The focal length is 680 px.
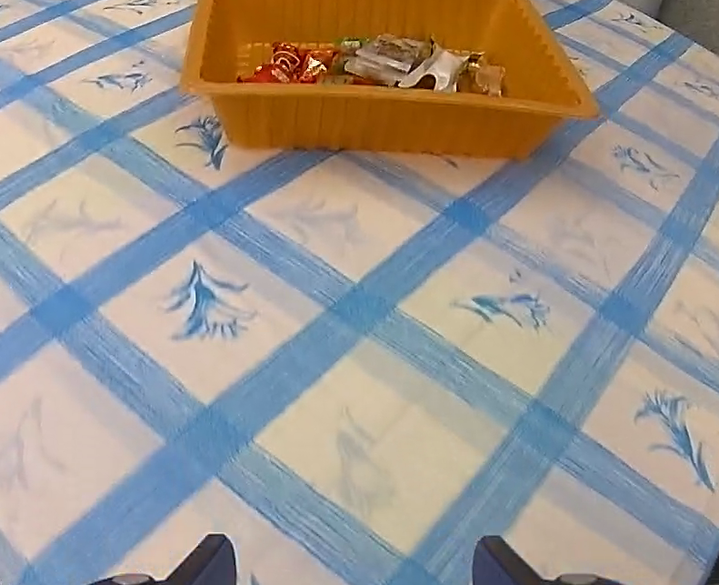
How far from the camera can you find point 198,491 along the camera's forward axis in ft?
0.933

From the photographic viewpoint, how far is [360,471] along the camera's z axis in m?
0.301

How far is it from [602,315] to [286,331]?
18.8 centimetres

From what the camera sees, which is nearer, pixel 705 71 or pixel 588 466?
pixel 588 466

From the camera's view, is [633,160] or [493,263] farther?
[633,160]

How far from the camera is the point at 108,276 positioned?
36.7 cm

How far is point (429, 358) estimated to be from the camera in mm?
353

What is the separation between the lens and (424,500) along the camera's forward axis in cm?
29.5

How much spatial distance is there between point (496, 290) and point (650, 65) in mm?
436

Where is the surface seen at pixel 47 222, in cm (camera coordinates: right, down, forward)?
(-19.4, -4.8, 39.2)

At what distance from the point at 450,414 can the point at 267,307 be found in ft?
0.373

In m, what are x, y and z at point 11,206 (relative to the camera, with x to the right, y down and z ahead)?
(-0.225, -0.062, 0.399)

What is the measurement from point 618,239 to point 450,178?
0.123 m

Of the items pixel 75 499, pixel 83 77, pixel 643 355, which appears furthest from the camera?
pixel 83 77

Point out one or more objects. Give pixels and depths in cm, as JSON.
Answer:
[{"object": "orange ribbed tray", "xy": [373, 126], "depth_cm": 44.8}]

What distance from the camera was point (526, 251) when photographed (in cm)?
42.1

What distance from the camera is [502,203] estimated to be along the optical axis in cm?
45.3

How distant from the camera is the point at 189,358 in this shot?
0.335 m
